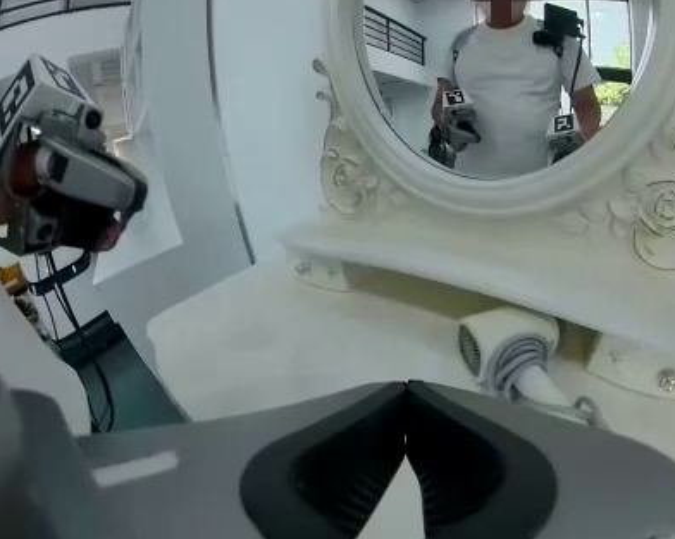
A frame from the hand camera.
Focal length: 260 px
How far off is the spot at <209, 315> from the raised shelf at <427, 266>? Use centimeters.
41.3

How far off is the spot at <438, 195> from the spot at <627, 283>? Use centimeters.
29.9

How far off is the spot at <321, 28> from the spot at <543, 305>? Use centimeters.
58.5

